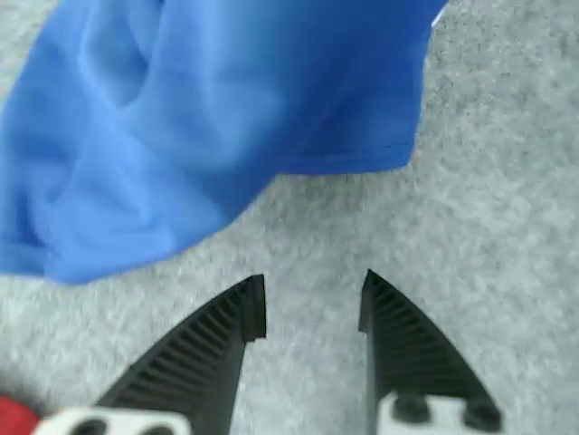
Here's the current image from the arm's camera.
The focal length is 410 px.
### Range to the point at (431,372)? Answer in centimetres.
About 8.7 centimetres

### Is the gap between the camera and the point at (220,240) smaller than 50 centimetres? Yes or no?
Yes

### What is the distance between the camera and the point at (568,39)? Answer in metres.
About 0.205 metres

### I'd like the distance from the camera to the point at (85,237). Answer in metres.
About 0.219 metres

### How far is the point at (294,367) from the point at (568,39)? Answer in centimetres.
About 22.4 centimetres

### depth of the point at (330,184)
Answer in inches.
About 8.7 inches

